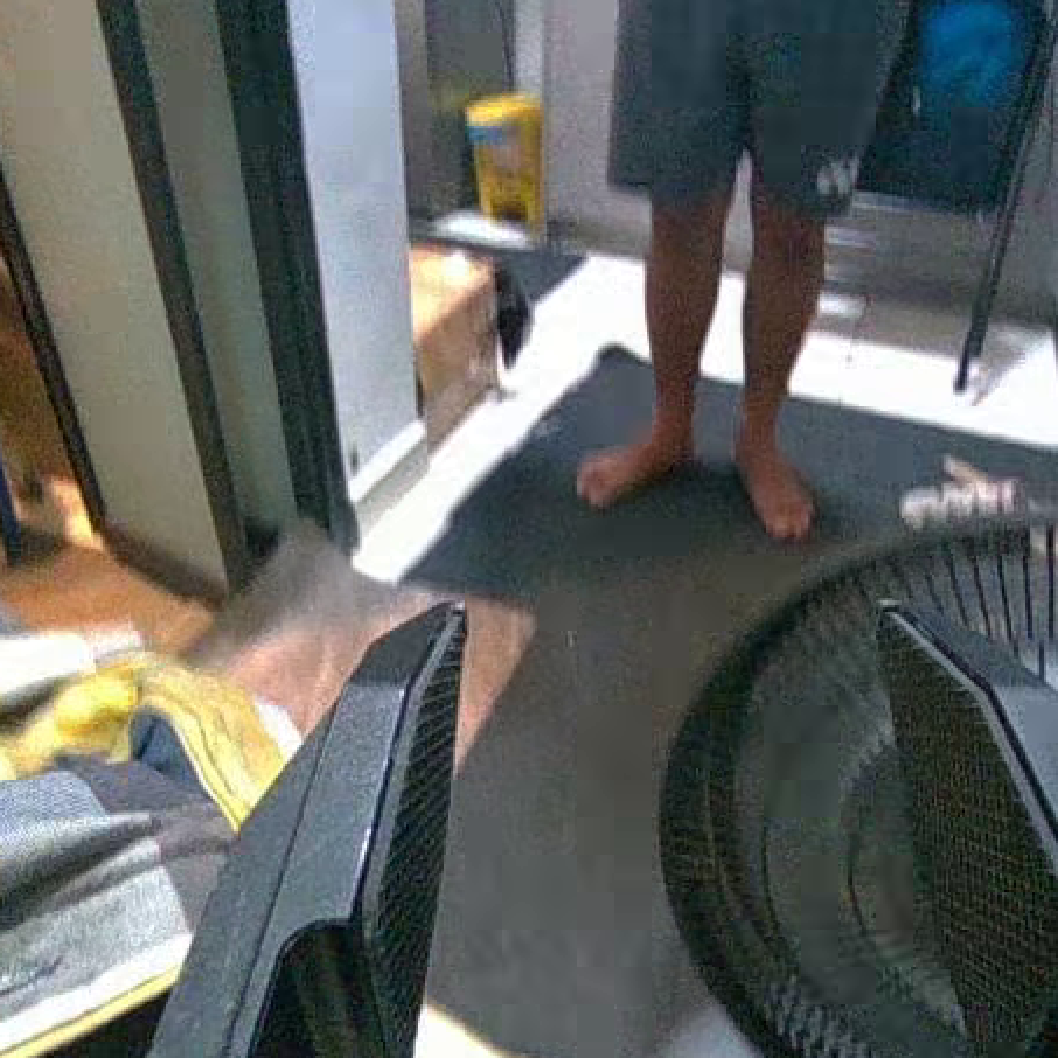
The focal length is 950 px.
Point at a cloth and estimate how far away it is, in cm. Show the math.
Pixel: (760, 57)
Edges: (614, 74), (880, 89)
Size in the image = sqrt((880 - 614)**2 + (89 - 74)**2) = 266 px
True size ~ 29.5 cm
Depth = focal length * true size / size in the image = 950 * 29.5 / 266 = 105.4 cm
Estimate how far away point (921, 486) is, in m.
1.30
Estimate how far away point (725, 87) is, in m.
1.04
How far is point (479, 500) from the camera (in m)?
1.25
